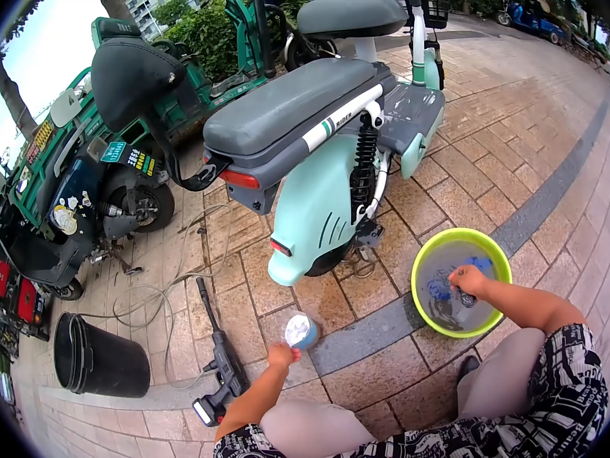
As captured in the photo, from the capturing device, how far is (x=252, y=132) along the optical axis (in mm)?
260

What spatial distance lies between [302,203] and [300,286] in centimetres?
42.0

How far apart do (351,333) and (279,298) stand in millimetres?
284

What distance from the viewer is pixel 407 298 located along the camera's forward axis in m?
0.68

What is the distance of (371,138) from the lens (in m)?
0.43

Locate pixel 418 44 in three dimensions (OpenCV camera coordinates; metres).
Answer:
(0.450, -0.734, 0.639)

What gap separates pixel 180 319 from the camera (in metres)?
0.88

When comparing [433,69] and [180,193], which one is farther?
[180,193]

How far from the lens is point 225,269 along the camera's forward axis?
37.13 inches

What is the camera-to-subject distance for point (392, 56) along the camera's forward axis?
166.2 centimetres

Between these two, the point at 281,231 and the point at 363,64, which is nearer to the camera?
the point at 363,64

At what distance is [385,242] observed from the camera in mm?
794

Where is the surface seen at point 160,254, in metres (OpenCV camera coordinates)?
(-0.795, 0.148, 1.115)

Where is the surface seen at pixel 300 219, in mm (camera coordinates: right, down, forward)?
(-9, -20, 479)

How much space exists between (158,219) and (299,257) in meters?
1.05

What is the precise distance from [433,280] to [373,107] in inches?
20.29

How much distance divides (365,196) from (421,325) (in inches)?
17.70

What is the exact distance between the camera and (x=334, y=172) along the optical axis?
466mm

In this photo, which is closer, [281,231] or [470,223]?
[281,231]

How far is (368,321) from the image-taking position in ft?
2.24

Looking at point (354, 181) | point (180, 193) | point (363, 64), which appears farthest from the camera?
point (180, 193)

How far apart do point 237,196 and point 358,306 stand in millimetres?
533

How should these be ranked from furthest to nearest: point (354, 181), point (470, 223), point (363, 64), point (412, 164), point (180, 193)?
point (180, 193) → point (470, 223) → point (412, 164) → point (354, 181) → point (363, 64)
